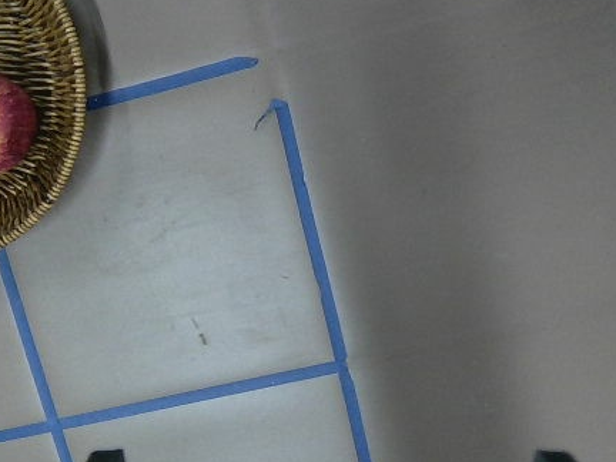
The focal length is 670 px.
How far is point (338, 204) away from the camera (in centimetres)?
49.1

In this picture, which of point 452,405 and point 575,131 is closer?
point 575,131

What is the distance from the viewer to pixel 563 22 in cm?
46.8

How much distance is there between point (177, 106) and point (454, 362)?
281 millimetres

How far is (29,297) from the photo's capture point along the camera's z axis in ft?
1.662

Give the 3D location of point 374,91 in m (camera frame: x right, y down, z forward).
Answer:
(0.047, -0.098, 0.478)

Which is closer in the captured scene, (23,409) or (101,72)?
(101,72)

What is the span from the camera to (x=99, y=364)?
20.27 inches

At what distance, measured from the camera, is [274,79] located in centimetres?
47.7

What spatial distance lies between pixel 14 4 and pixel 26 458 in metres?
0.354

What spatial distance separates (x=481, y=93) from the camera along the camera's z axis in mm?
477

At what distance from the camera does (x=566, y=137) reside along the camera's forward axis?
48.1cm

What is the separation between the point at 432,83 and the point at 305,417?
26.8 centimetres

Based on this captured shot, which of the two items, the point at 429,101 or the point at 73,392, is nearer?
the point at 429,101

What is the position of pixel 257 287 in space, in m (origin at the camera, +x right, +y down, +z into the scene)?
(-0.038, 0.043, 0.503)

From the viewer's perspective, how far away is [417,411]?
0.516 m

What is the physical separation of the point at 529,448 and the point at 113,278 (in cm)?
34.7

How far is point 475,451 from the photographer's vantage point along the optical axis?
521 millimetres

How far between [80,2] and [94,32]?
0.073 feet

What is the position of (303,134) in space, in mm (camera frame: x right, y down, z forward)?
(-4, -69, 483)

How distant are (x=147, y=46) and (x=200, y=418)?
286 millimetres
